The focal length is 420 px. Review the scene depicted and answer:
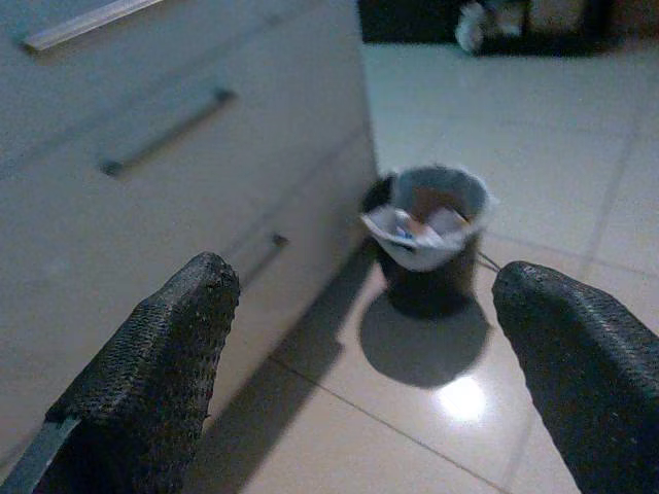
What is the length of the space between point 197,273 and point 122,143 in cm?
42.0

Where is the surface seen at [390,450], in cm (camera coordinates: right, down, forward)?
(10.6, 35.4, 72.2)

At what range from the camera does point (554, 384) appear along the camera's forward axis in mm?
77

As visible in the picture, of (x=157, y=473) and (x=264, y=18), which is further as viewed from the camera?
(x=264, y=18)

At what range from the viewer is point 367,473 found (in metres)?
0.704

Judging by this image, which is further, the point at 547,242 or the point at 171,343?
the point at 547,242

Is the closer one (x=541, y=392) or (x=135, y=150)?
(x=541, y=392)

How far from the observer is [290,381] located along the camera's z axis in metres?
0.843

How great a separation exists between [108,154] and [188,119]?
107 mm

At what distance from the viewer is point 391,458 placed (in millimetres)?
713

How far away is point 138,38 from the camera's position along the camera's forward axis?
425 mm

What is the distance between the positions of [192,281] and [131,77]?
0.431 m

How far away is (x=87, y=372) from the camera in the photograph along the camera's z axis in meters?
0.063

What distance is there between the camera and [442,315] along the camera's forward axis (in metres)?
0.864

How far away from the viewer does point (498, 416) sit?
2.372ft

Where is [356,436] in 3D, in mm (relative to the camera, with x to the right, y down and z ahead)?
(49, 342, 748)

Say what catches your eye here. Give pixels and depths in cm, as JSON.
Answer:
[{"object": "bin", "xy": [427, 232], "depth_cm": 84.9}]

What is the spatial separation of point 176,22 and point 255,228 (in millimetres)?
298
